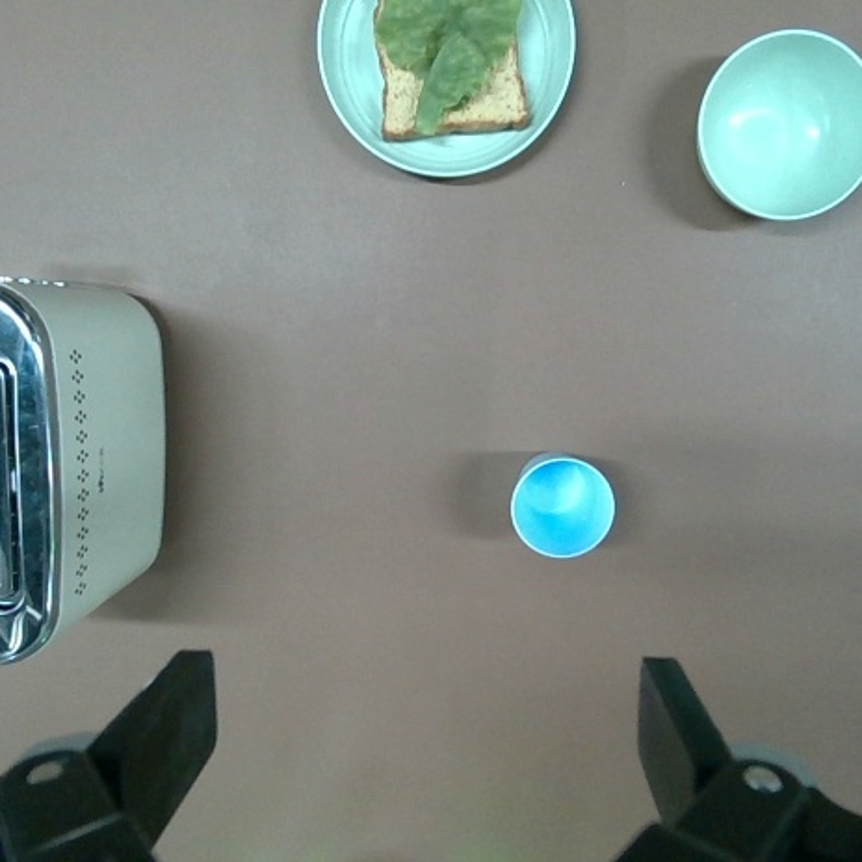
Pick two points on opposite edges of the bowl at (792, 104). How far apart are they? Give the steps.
Physical size ~ 13.7 cm
Edge pixels: (789, 30), (789, 220)
Size in pixels = 220 - 30 = 190 px
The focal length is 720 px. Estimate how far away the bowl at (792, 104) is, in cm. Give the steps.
Distance = focal length * physical size / size in pixels = 720 * 13.7 / 190 = 51.9 cm
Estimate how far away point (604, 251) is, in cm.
59.6
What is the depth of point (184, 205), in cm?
59.5
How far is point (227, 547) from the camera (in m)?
0.635
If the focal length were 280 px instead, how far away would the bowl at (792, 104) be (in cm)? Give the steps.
Distance = focal length * physical size / size in pixels = 280 * 13.7 / 190 = 20.2 cm
